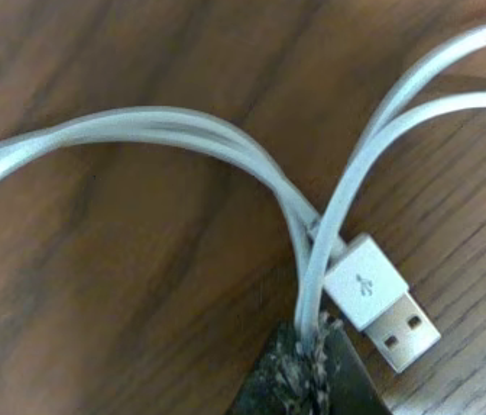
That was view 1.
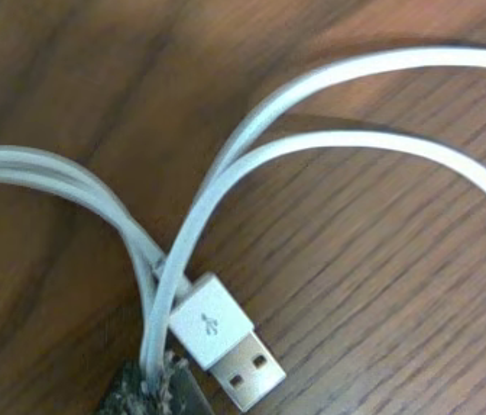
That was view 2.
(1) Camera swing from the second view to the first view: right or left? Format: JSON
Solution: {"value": "left"}
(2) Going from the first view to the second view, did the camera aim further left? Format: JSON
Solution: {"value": "no"}
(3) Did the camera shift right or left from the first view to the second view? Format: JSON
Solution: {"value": "right"}
